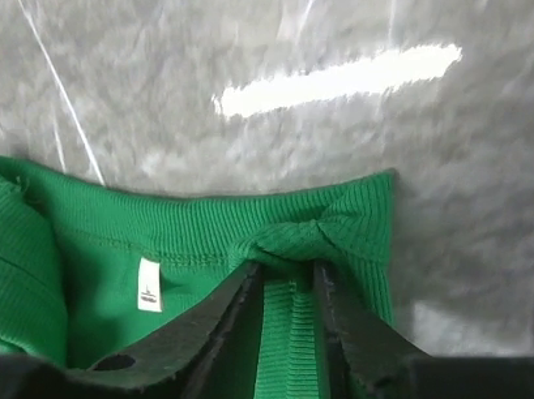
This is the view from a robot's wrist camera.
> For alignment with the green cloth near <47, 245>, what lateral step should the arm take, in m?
0.098 m to the left
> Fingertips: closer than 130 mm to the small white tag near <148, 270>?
Yes
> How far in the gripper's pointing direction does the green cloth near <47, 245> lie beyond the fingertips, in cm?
3.5 cm
